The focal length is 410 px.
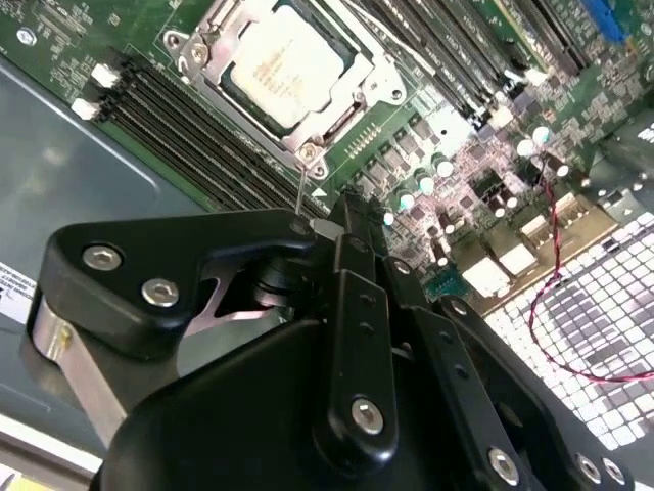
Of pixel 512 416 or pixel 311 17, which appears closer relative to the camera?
pixel 512 416

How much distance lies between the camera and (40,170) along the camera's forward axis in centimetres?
21.6

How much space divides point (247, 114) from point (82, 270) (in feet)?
0.491

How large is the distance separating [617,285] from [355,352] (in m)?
0.161

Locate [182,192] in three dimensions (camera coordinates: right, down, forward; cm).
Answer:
(-8.1, -2.9, 22.9)

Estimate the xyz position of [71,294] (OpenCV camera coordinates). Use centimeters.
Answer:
(-4.3, 0.8, 6.8)

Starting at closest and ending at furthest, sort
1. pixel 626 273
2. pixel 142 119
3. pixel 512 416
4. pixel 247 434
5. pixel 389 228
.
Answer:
pixel 247 434
pixel 512 416
pixel 626 273
pixel 142 119
pixel 389 228

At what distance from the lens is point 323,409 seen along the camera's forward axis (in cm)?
6.3

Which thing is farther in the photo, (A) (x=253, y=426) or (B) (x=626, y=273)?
(B) (x=626, y=273)

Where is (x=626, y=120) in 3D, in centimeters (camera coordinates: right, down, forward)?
(15.3, -6.3, 20.4)

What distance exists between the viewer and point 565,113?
0.203 meters

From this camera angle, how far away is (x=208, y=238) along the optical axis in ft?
0.297

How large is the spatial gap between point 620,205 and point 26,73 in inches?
11.87

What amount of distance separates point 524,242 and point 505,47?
98 mm

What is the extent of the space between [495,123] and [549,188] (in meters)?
0.044

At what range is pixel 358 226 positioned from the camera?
0.134 metres

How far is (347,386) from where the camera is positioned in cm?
6.6

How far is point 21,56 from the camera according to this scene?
19.4cm

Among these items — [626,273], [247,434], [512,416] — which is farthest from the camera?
[626,273]

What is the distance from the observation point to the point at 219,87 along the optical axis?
19.5 centimetres

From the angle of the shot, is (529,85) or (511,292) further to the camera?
(511,292)

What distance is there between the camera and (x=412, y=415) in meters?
0.076
